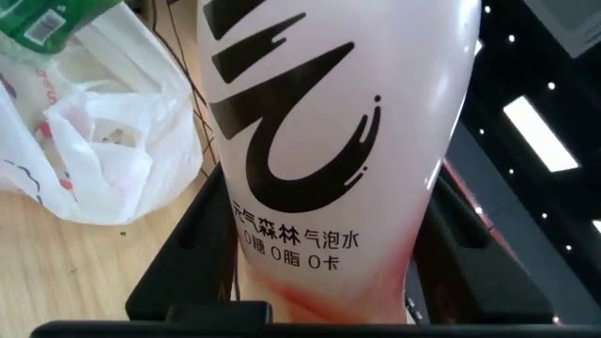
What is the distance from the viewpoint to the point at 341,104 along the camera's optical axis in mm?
61

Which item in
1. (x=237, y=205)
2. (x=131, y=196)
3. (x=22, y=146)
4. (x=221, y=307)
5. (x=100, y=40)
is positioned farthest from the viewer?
(x=100, y=40)

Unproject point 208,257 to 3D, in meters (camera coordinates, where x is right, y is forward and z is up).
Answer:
(-0.022, 0.076, -0.022)

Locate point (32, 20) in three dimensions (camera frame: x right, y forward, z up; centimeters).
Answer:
(-23.2, 26.9, 13.1)

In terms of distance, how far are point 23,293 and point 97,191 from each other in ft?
0.26

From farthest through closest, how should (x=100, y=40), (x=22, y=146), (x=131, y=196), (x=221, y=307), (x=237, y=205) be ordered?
(x=100, y=40) > (x=131, y=196) > (x=22, y=146) > (x=237, y=205) > (x=221, y=307)

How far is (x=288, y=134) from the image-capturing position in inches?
2.57

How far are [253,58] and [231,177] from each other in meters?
0.03

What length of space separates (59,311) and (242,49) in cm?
23.8

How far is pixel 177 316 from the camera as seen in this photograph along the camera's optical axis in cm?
6.0

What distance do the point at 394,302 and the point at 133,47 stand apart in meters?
0.42

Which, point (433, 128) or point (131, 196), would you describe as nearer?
point (433, 128)

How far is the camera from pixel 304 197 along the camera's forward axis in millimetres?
71

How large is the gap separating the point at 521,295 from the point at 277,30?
0.07m

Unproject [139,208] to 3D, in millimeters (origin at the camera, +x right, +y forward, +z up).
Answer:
(-130, 252, -33)

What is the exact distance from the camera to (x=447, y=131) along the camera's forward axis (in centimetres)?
7.1

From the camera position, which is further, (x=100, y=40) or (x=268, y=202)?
(x=100, y=40)

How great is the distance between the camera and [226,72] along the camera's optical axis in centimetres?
6.4

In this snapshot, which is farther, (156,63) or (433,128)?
(156,63)

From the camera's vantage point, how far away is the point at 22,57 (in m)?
0.28

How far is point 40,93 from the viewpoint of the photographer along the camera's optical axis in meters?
0.28

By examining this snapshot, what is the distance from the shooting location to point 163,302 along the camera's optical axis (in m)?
0.07
